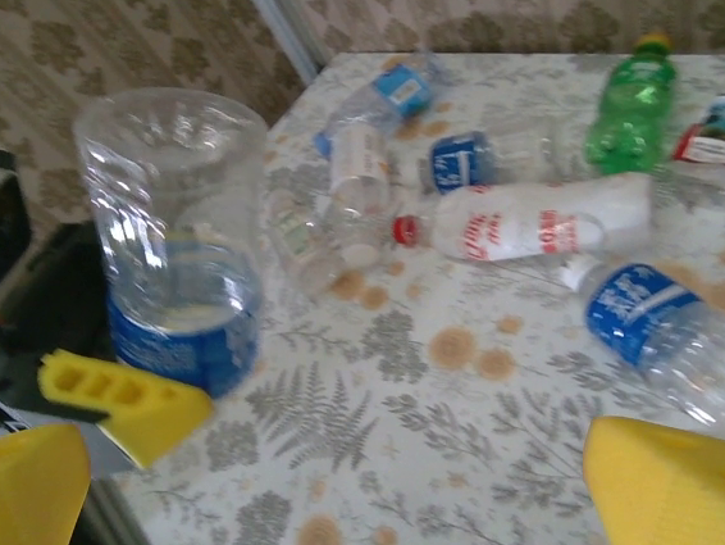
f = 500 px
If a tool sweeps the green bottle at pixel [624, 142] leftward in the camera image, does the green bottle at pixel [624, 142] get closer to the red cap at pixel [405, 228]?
Yes
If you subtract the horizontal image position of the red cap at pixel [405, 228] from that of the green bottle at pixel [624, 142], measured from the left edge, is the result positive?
Yes
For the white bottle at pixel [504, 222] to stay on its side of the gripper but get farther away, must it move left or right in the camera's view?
Right
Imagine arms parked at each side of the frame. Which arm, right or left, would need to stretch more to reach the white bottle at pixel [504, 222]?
Left
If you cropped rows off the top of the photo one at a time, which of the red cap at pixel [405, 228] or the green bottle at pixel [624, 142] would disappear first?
The green bottle
